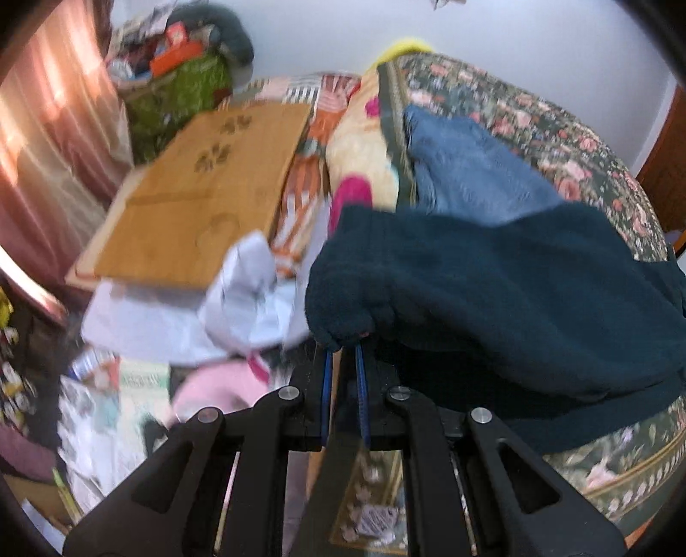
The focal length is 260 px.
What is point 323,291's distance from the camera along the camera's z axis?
109 millimetres

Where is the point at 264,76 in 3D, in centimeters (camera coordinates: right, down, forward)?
(-44.6, -112.9, 112.0)

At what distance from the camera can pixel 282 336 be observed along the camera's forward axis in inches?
11.02

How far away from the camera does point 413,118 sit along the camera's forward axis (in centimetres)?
39.1

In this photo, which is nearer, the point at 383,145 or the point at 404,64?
the point at 383,145

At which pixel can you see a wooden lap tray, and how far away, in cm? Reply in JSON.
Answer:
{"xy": [202, 193], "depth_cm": 36.4}

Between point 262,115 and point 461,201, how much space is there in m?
0.472

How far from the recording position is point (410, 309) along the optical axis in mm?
110

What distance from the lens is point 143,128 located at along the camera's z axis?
2.912 feet

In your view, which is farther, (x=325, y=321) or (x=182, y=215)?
(x=182, y=215)

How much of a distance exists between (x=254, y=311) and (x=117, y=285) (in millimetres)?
336

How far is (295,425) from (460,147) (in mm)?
456

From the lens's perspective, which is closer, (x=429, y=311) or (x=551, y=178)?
(x=429, y=311)

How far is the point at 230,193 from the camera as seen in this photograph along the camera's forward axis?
363 millimetres

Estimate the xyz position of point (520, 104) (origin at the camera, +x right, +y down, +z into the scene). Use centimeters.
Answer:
(45.7, -44.5, 45.4)

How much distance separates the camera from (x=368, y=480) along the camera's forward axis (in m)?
0.145

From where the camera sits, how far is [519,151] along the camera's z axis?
1.197ft

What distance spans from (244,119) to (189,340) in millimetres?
482
